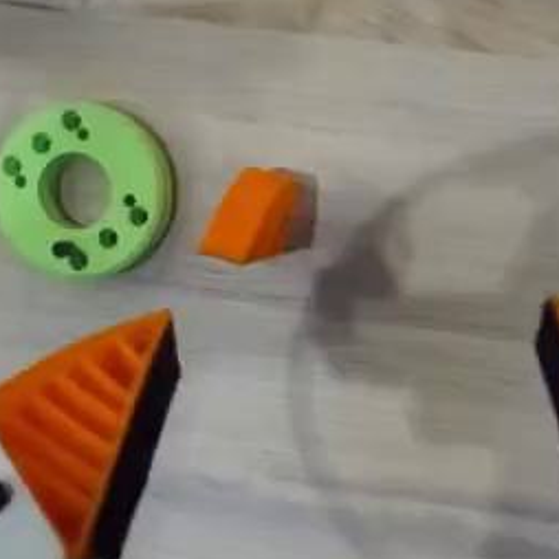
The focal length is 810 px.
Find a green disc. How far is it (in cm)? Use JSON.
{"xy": [95, 133], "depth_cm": 39.6}
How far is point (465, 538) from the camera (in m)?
0.410
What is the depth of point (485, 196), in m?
0.397
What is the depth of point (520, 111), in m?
0.392
